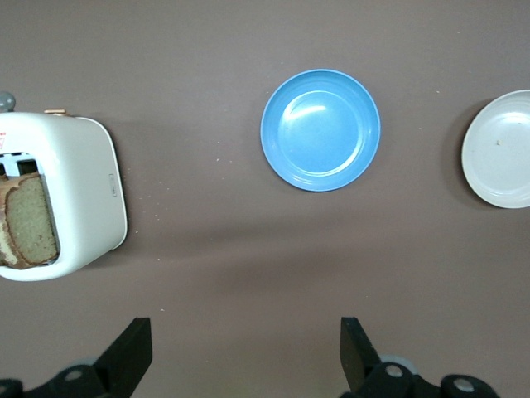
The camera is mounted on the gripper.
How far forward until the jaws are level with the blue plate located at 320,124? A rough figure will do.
approx. 16in

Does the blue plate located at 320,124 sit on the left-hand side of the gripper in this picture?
no

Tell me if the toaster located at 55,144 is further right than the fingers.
no

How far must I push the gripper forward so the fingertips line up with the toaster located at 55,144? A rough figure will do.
approx. 10in

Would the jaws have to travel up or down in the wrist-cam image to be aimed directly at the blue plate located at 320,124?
up

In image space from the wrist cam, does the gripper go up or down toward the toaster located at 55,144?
up

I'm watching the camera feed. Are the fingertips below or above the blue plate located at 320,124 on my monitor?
below

